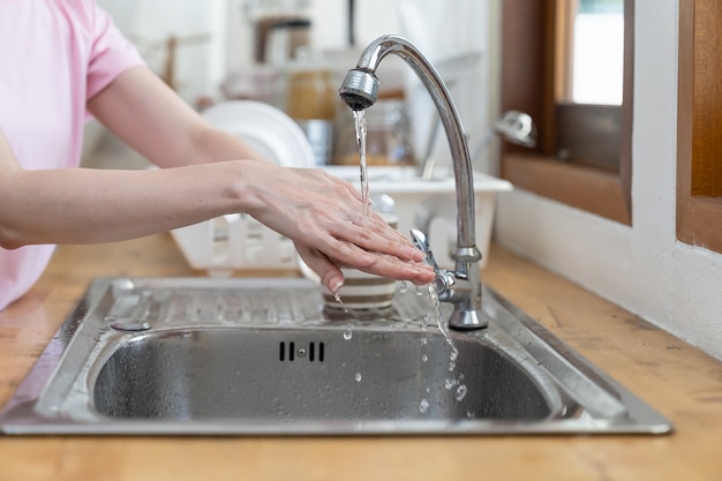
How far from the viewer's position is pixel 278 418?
1.32 metres

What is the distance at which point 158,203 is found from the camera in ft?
3.77

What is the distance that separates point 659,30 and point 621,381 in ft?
1.57

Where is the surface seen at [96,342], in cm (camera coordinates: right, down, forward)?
(-30, 12, 125)

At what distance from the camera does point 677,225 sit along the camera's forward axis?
4.10 ft

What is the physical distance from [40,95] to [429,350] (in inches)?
24.8

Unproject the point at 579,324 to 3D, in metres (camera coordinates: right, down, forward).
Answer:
(0.26, 0.10, 1.32)

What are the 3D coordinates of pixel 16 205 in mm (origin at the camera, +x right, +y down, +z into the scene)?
(-365, -37, 1164)

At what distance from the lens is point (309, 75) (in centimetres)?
268

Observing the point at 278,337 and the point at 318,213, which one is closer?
the point at 318,213

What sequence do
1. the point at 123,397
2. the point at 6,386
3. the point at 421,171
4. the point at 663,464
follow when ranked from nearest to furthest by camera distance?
the point at 663,464 < the point at 6,386 < the point at 123,397 < the point at 421,171

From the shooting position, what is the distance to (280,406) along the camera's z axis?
52.2 inches

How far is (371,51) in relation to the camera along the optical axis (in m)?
1.08

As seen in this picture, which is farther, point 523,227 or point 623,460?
point 523,227

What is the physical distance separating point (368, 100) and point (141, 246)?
1.17 m

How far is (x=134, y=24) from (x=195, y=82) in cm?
20

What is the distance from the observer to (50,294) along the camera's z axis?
1.53 metres

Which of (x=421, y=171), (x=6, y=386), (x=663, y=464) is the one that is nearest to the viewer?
(x=663, y=464)

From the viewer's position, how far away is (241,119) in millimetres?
1900

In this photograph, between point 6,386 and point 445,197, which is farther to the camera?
point 445,197

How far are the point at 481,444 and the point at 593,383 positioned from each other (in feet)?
0.69

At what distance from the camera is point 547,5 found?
2104 mm

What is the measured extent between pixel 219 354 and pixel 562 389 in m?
0.47
